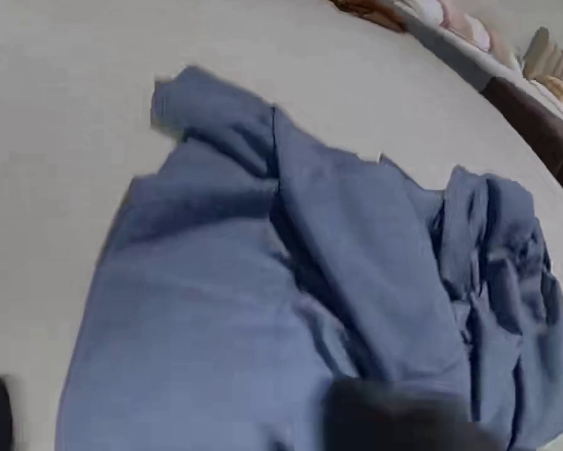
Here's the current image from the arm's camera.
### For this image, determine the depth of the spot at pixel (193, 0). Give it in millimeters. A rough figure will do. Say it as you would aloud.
five hundred thirty-four millimetres

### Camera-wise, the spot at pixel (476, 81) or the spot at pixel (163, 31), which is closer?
the spot at pixel (163, 31)

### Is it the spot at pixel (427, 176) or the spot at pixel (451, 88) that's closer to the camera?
the spot at pixel (427, 176)

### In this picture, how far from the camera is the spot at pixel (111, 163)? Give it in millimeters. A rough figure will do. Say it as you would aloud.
two hundred eight millimetres

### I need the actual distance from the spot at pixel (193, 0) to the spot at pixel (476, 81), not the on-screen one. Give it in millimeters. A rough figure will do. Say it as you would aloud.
one thousand eight hundred fifty millimetres

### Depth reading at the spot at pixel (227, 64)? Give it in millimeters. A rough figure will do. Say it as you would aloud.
three hundred seventy millimetres

